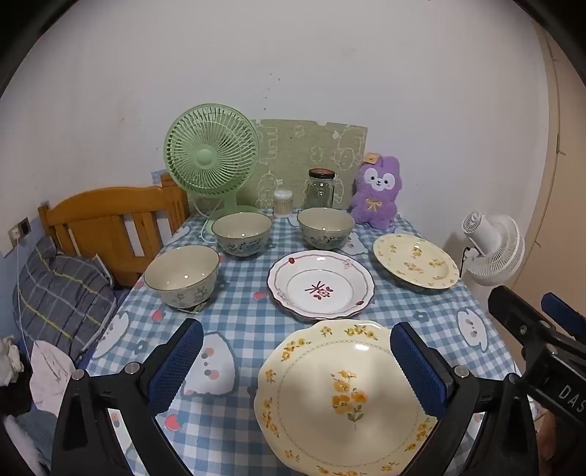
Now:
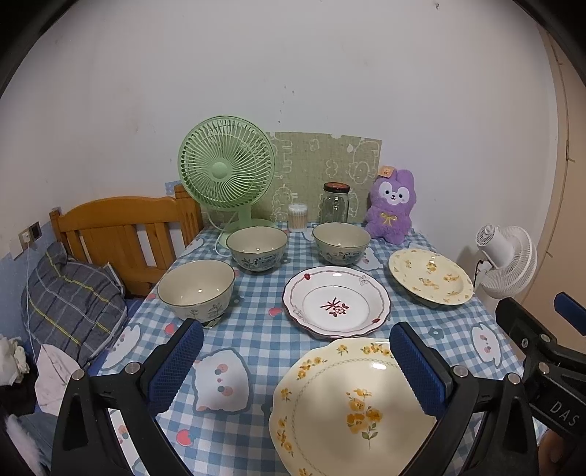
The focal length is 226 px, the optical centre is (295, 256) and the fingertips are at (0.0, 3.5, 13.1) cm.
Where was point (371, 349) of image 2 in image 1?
[355, 330]
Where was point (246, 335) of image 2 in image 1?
[231, 319]
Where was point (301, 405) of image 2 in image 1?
[285, 386]
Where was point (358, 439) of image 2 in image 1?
[344, 421]
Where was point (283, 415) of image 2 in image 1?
[268, 396]
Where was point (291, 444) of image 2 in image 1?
[277, 425]
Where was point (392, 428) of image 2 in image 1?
[378, 410]
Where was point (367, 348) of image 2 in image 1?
[351, 330]
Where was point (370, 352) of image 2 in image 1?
[353, 334]
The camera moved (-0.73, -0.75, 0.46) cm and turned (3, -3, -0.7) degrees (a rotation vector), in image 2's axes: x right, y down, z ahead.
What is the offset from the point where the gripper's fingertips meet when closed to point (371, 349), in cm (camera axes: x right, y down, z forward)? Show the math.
In image 1: (355, 330)
Lens distortion: too large to triangulate
Estimated depth ≈ 26.9 cm
Right of the camera ≈ 10.1 cm
Down from the camera ≈ 12.3 cm
Offset = (right, down, depth) - fingertips = (10.1, 12.3, 26.9) - (0.0, 3.5, 13.1) = (10.1, 8.8, 13.8) cm
Between the fingers? no
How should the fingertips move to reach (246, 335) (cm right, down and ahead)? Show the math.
In image 1: (231, 319)
Lens distortion: small
Corrected for the turn = (231, 319) rotated by (-3, 3, 0.7) degrees = (242, 330)
Shift in y = 330 - 335 = -5 px, too small to triangulate
Estimated depth ≈ 32.2 cm
Right of the camera ≈ -7.5 cm
Down from the camera ≈ 12.0 cm
Offset = (right, down, depth) - fingertips = (-7.5, 12.0, 32.2) - (0.0, 3.5, 13.1) = (-7.5, 8.5, 19.1) cm
Between the fingers? no
